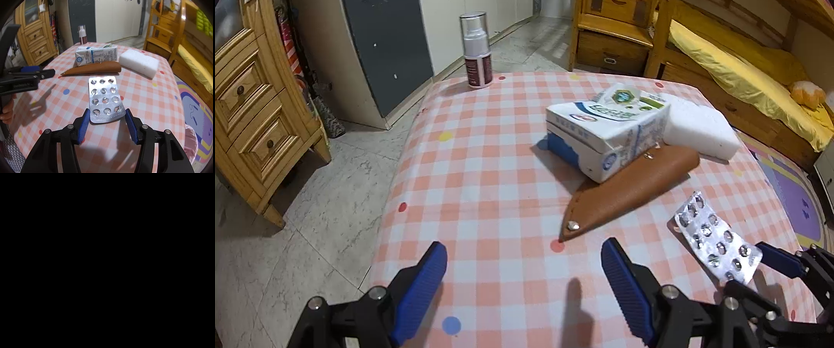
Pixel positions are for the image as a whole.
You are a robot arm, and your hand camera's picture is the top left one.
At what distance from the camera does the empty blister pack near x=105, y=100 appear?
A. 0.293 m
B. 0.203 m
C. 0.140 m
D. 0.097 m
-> C. 0.140 m
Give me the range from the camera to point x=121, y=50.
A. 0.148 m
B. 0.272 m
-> B. 0.272 m
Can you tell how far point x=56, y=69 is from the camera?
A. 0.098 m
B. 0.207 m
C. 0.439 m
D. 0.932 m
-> B. 0.207 m
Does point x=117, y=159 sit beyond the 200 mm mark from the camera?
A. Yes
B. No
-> B. No
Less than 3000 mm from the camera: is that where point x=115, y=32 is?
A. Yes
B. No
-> A. Yes
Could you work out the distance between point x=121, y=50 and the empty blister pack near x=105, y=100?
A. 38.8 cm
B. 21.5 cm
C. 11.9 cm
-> B. 21.5 cm
